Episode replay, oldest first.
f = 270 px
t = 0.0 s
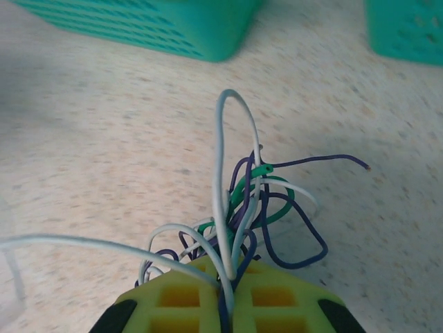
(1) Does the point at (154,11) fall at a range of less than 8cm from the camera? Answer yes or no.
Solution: No
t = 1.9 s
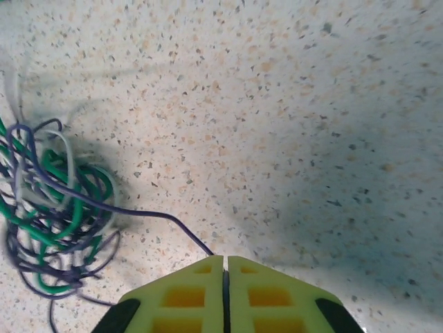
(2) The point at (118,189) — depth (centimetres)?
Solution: 14.8cm
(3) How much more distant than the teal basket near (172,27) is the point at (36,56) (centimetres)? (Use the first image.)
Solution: 11.2cm
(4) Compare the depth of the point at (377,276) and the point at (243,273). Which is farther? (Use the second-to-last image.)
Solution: The point at (377,276)
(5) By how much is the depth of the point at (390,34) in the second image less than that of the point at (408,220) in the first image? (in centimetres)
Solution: 4.8cm
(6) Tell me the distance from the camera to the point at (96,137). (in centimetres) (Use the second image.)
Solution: 15.4cm
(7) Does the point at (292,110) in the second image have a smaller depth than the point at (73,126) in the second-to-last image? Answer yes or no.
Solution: Yes
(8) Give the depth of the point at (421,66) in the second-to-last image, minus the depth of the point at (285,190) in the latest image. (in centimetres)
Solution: 5.1cm
